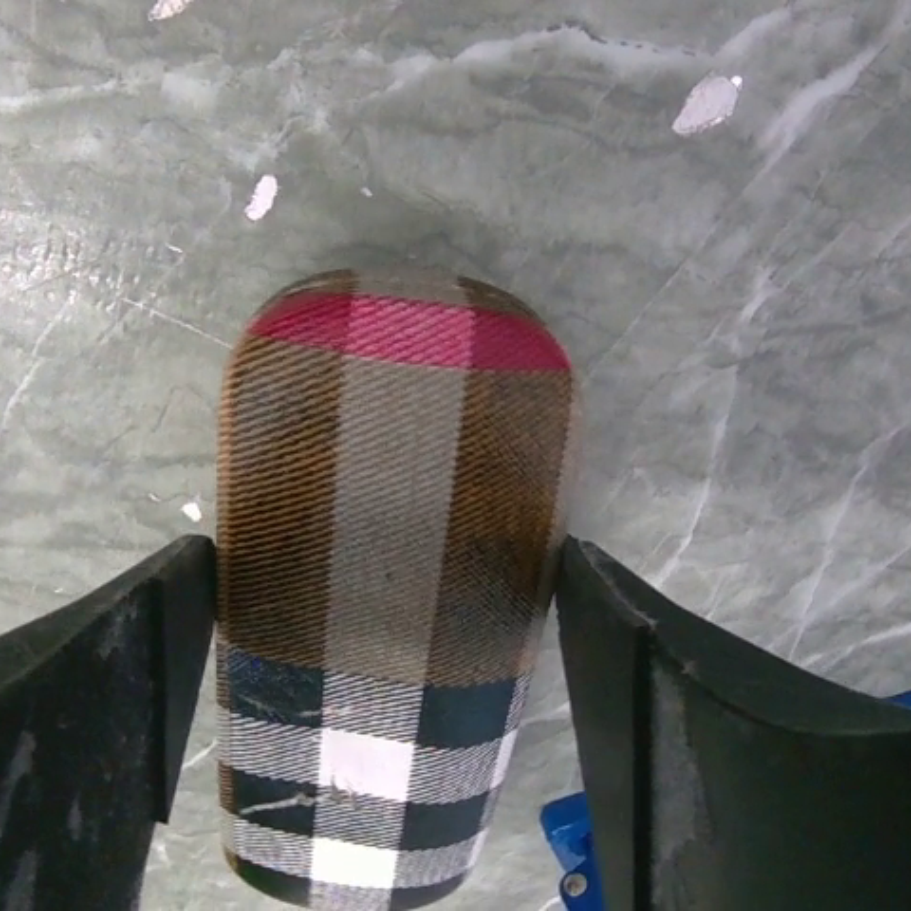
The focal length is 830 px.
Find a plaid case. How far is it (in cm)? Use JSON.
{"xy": [395, 403], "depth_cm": 12.2}
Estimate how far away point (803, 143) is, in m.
0.14
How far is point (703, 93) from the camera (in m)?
0.13
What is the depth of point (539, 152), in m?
0.14
